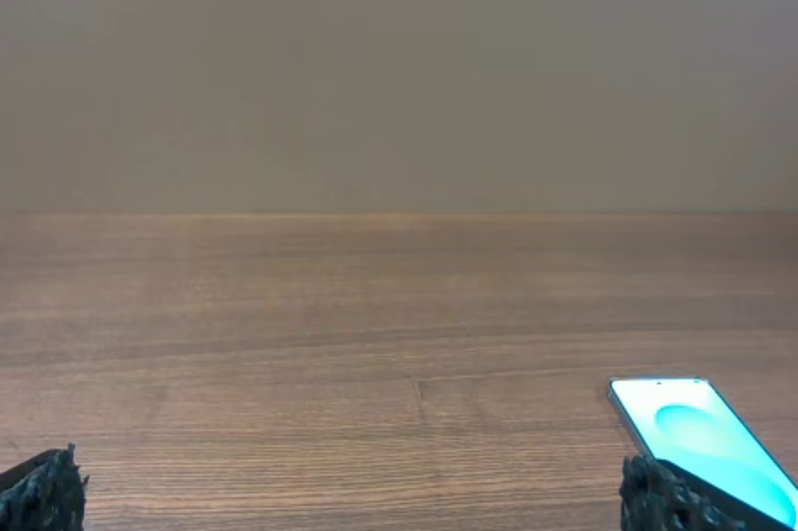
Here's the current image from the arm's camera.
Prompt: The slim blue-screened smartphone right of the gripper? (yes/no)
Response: Yes.

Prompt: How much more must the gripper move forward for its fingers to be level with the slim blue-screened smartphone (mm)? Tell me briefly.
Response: Roughly 200 mm ahead of the tips.

